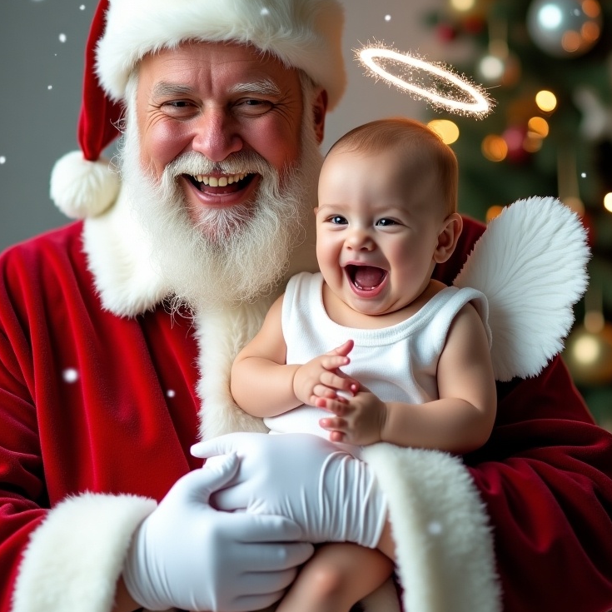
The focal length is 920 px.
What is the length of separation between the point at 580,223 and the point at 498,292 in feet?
0.62

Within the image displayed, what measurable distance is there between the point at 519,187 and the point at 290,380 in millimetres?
1652

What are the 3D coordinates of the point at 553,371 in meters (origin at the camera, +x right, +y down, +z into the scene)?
(0.46, 0.12, 1.74)

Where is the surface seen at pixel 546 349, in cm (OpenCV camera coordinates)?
(42, 8, 162)

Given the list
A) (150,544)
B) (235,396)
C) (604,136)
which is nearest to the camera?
(150,544)

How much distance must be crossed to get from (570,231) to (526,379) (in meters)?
0.28

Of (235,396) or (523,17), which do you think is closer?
(235,396)

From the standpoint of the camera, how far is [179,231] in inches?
70.6

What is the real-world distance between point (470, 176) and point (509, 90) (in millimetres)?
285

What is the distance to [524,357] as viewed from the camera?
1.64 meters

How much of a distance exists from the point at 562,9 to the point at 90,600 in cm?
221

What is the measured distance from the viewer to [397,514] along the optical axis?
1372mm

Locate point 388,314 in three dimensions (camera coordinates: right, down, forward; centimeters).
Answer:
(14, 1, 154)

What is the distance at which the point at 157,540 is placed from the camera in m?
1.36

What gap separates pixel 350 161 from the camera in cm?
150

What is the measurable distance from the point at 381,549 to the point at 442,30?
79.6 inches

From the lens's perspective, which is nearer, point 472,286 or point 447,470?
point 447,470

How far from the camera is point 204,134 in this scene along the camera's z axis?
1693mm

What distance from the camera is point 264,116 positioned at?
5.72 feet

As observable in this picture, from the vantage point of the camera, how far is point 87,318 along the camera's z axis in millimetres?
1762

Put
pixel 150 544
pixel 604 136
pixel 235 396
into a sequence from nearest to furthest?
pixel 150 544 < pixel 235 396 < pixel 604 136

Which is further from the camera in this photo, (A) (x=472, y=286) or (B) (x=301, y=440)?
(A) (x=472, y=286)

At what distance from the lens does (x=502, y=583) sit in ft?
4.68
